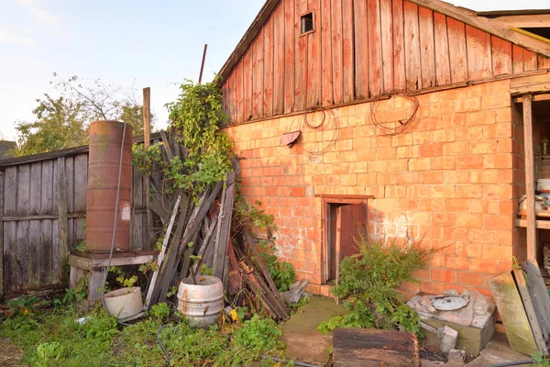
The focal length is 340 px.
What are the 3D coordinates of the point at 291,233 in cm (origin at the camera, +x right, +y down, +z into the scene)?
(33, 102, 695)

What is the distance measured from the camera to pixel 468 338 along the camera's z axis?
4.24 meters

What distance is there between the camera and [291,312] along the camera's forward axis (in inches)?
236

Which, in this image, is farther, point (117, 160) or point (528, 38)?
point (117, 160)

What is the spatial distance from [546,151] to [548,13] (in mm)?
3178

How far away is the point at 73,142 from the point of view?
60.2 ft

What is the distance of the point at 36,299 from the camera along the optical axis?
599cm

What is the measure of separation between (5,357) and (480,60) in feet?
24.8

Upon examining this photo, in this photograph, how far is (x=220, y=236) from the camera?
6648 millimetres

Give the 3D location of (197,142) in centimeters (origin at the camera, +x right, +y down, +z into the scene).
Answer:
(-184, -97, 805)

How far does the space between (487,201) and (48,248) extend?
7.37 metres

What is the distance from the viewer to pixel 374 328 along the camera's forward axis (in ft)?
15.6

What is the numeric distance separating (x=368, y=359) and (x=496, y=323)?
2.26m

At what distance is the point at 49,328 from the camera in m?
5.17

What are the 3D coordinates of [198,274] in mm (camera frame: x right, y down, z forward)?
(-1421, 1694, 6297)

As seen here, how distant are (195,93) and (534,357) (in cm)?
765

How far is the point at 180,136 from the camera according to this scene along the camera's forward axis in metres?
8.27

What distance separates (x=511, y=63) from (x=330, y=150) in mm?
2981

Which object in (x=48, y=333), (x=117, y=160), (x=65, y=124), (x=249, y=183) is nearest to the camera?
(x=48, y=333)

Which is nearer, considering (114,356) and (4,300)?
(114,356)

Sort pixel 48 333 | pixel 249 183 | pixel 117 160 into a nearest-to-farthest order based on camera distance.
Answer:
pixel 48 333, pixel 117 160, pixel 249 183

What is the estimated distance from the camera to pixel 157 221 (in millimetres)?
7691

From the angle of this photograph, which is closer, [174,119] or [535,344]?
[535,344]
